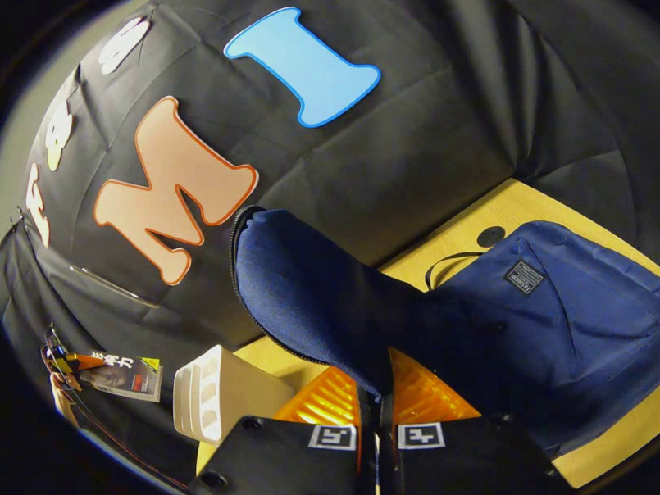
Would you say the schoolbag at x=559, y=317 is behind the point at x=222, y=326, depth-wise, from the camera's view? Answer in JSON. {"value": false}
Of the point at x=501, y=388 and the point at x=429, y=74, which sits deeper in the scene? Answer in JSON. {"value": "point at x=429, y=74"}
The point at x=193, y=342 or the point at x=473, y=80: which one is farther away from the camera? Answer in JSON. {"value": "point at x=193, y=342"}
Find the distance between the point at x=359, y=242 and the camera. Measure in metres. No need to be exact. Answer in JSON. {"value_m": 0.50}
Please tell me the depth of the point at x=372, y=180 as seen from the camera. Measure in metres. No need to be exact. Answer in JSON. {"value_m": 0.43}
